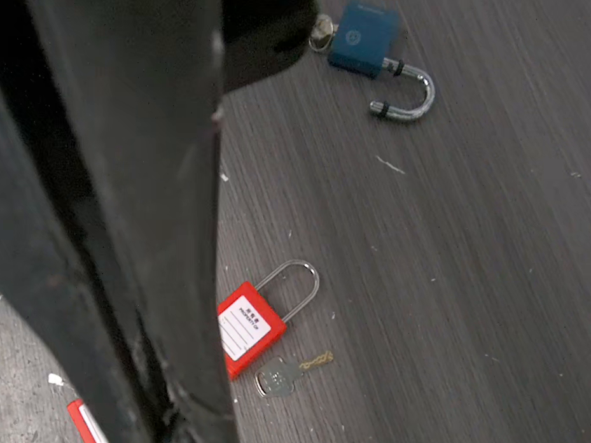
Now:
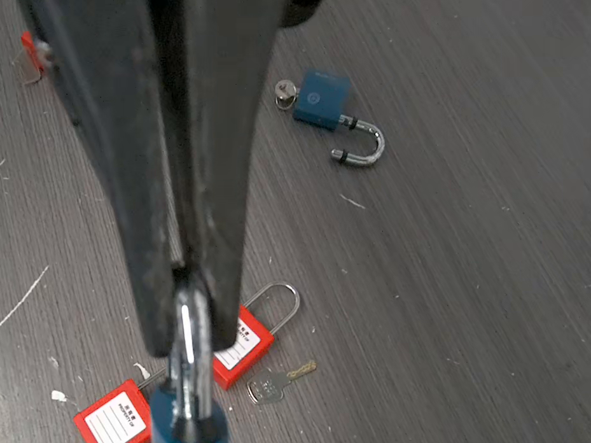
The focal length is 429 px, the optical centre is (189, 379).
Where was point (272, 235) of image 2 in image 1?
[294, 205]
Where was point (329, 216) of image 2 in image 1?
[361, 183]
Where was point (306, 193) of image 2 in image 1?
[336, 154]
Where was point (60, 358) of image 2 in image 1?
hidden
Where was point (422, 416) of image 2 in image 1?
[448, 418]
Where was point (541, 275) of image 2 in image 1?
out of view
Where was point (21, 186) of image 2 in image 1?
hidden
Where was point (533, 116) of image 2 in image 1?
out of view
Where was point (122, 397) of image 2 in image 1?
hidden
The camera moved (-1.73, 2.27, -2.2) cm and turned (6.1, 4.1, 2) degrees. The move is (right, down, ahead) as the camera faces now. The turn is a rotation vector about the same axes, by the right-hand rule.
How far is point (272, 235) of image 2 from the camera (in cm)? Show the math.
In image 1: (294, 205)
Lens distortion: small, but non-square pixels can throw off triangulation
Depth by eye ≈ 33.7 cm
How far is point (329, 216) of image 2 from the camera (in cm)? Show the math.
In image 1: (361, 183)
Lens distortion: small, but non-square pixels can throw off triangulation
Depth by eye ≈ 34.2 cm
